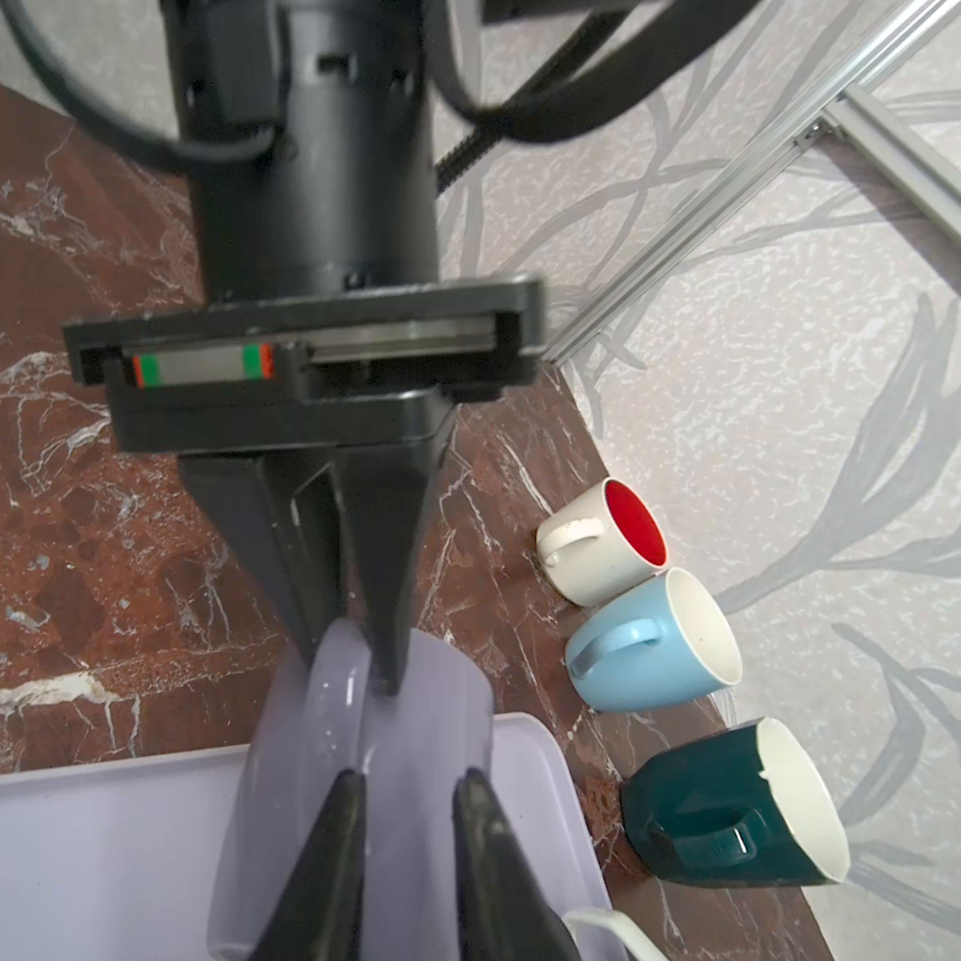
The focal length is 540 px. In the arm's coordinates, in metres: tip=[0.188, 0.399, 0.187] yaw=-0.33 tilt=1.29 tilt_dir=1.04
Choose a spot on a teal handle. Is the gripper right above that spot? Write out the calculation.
Teal handle: pixel (641, 632)
Spot straight below the gripper: (122, 920)
Gap right in the image ≈ 0.251 m
Gap up in the image ≈ 0.148 m
Image right, in the arm's axes = (cos(yaw), sin(yaw)) = (cos(-0.33), sin(-0.33)) = (0.946, -0.324)
Image up, in the arm's axes = (-sin(yaw), cos(yaw)) = (0.324, 0.946)
Move = gap right × image right + gap up × image up = 0.251 × (0.946, -0.324) + 0.148 × (0.324, 0.946) = (0.285, 0.059) m
New position = tip + move = (0.188, 0.399) + (0.285, 0.059) = (0.473, 0.458) m
Length of the move = √(0.285² + 0.059²) = 0.291 m
Lined up (within 0.02 m)? 0.291 ≥ 0.02, so no
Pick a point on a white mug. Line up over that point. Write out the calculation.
White mug: pixel (603, 552)
Spot straight below the gripper: (122, 920)
Gap right in the image ≈ 0.280 m
Gap up in the image ≈ 0.237 m
Image right, in the arm's axes = (cos(yaw), sin(yaw)) = (cos(-0.33), sin(-0.33)) = (0.946, -0.324)
Image up, in the arm's axes = (-sin(yaw), cos(yaw)) = (0.324, 0.946)
Move = gap right × image right + gap up × image up = 0.280 × (0.946, -0.324) + 0.237 × (0.324, 0.946) = (0.342, 0.133) m
New position = tip + move = (0.188, 0.399) + (0.342, 0.133) = (0.530, 0.532) m
Length of the move = √(0.342² + 0.133²) = 0.367 m
Lined up to begin with (within 0.02 m)? 0.367 ≥ 0.02, so no
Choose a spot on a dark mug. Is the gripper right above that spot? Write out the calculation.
Dark mug: pixel (731, 818)
Spot straight below the gripper: (122, 920)
Gap right in the image ≈ 0.307 m
Gap up in the image ≈ 0.057 m
Image right, in the arm's axes = (cos(yaw), sin(yaw)) = (cos(-0.33), sin(-0.33)) = (0.946, -0.324)
Image up, in the arm's axes = (-sin(yaw), cos(yaw)) = (0.324, 0.946)
Move = gap right × image right + gap up × image up = 0.307 × (0.946, -0.324) + 0.057 × (0.324, 0.946) = (0.309, -0.046) m
New position = tip + move = (0.188, 0.399) + (0.309, -0.046) = (0.497, 0.353) m
Length of the move = √(0.309² + (-0.046)²) = 0.312 m
Lined up (within 0.02 m)? 0.312 ≥ 0.02, so no
